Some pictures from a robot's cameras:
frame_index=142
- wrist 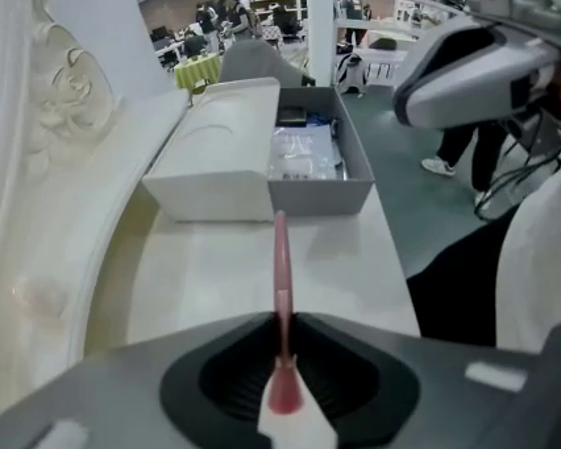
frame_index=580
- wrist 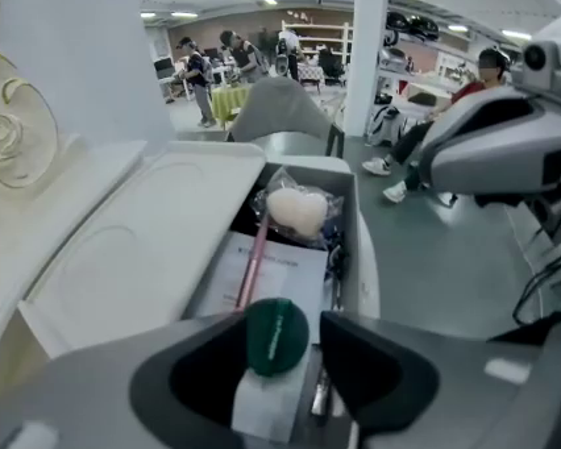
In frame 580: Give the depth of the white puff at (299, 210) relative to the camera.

roughly 175 mm

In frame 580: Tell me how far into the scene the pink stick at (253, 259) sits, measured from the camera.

roughly 179 mm

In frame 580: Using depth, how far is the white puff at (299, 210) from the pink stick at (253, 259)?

roughly 62 mm

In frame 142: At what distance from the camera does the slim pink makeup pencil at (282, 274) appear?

roughly 122 mm

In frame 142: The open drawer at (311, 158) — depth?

roughly 277 mm

